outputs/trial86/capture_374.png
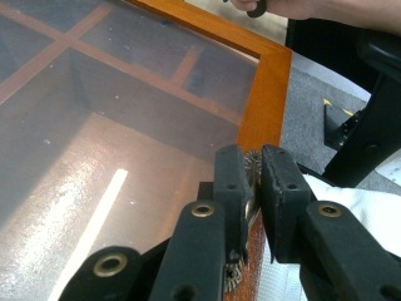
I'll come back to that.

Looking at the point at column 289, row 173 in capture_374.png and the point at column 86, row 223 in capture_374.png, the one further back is the point at column 86, row 223 in capture_374.png.
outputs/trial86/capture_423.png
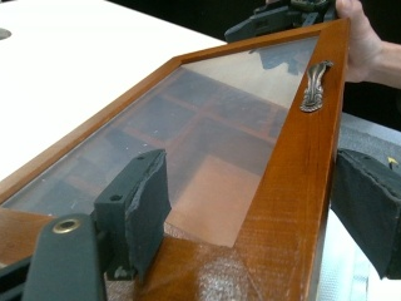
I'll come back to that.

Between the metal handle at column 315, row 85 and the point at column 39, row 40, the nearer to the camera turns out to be the metal handle at column 315, row 85.
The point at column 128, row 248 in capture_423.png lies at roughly 7.0cm from the camera.
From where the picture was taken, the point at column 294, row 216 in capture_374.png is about 7.5cm away.
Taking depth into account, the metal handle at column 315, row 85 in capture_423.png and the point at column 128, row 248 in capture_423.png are 13.1cm apart.
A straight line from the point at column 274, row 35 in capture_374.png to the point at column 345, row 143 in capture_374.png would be 19.4cm long.
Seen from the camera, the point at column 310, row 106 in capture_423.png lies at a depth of 13.3cm.
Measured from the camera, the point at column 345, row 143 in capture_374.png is 40.1cm away.
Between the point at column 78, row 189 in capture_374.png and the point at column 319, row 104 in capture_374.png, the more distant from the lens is the point at column 319, row 104 in capture_374.png.
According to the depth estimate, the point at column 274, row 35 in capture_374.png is 35.2cm from the camera.
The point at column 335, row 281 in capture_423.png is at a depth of 25.6cm.
